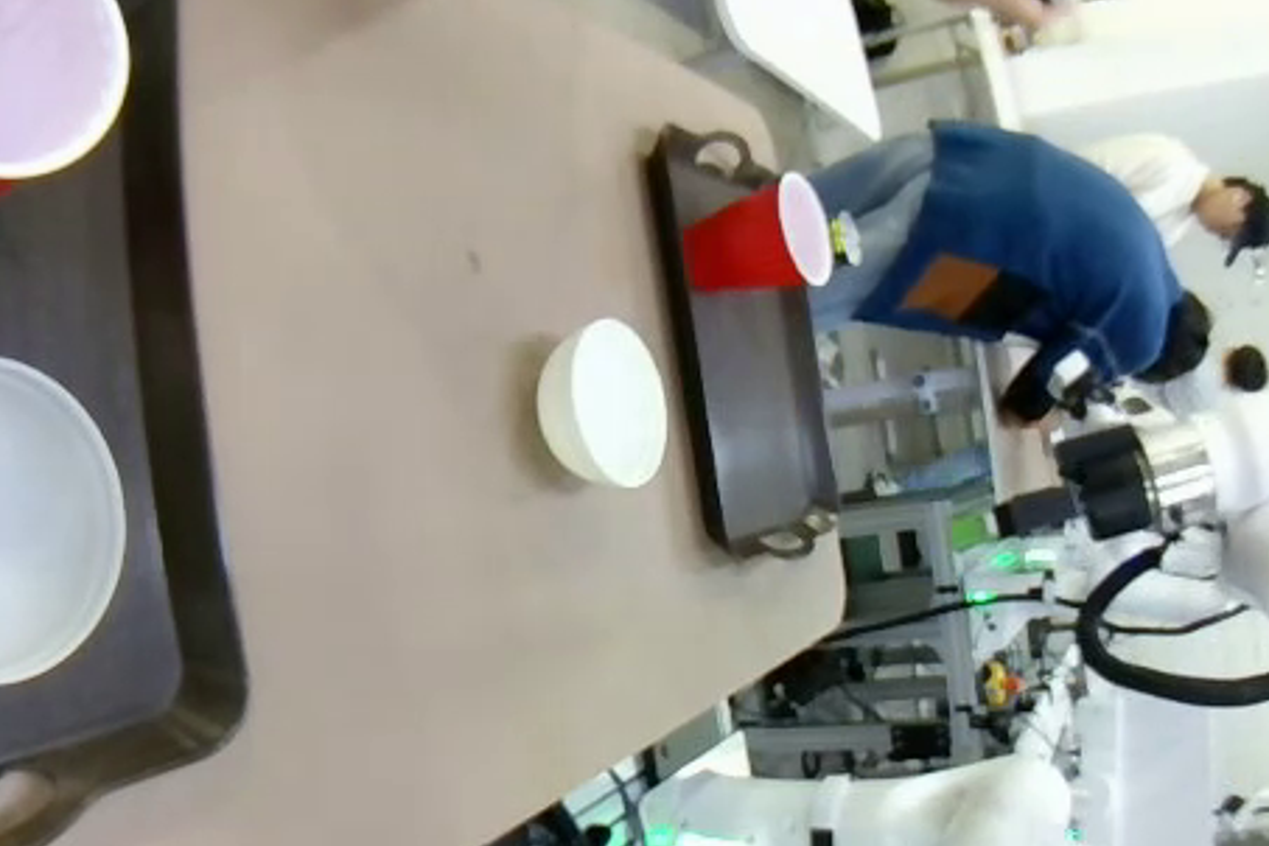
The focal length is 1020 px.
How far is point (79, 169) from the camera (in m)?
0.381
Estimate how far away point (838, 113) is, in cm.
138.4
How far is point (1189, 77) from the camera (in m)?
3.602
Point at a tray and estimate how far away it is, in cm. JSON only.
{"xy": [766, 477], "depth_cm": 97.4}
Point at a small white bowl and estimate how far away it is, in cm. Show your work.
Location: (603, 415)
Opposite edges: (602, 320), (602, 483)
Size in the image = 483 − 320 = 163 px
True size ≈ 10.9 cm
Depth = focal length × true size / size in the image = 1020 × 10.9 / 163 = 68.2 cm
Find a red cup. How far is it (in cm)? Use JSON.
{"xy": [766, 239], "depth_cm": 85.5}
